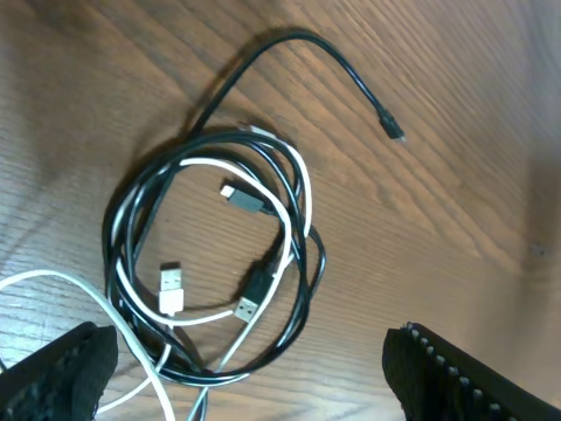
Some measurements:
1. Of the point at (19, 351) and the point at (189, 354), which lies nearer to the camera?
1: the point at (19, 351) 2: the point at (189, 354)
1
2. Note to self: check how much farther the point at (545, 344) is from the camera than the point at (166, 287).
1: 629 mm 2: 418 mm 3: 947 mm 4: 1425 mm
2
3. camera to the point at (521, 346) distance pls
1: 143 mm 2: 576 mm 3: 288 mm 4: 72 mm
2
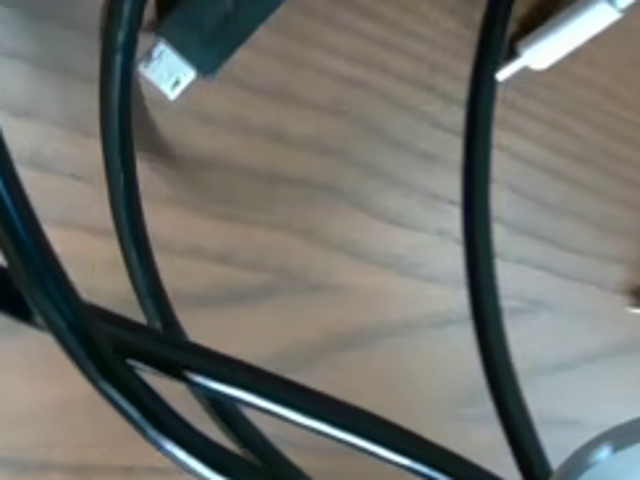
4. Of the point at (468, 347) and the point at (596, 103), which lies nearer to the camera?
1: the point at (596, 103) 2: the point at (468, 347)
1
5. Note to self: check how much farther the point at (518, 150) is from the camera than the point at (74, 85).
1: 39 mm 2: 56 mm
2
6. camera to the point at (615, 255) distance pls
1: 439 mm 2: 233 mm 3: 828 mm
2
